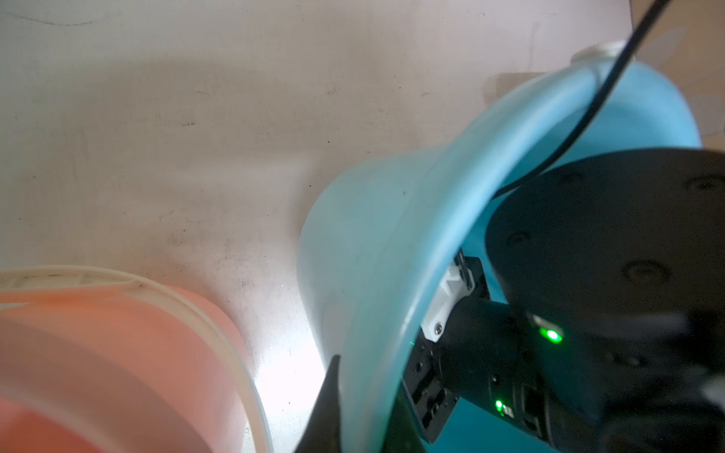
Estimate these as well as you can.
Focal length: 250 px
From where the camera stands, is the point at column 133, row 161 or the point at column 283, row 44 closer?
point at column 133, row 161
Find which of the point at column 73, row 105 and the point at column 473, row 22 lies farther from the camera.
point at column 473, row 22
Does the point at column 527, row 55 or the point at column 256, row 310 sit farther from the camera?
point at column 527, row 55
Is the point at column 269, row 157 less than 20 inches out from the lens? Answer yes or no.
yes
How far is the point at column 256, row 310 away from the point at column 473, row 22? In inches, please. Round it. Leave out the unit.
16
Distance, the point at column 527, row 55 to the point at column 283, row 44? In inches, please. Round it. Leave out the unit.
13
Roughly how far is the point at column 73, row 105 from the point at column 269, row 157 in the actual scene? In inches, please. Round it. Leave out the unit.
6
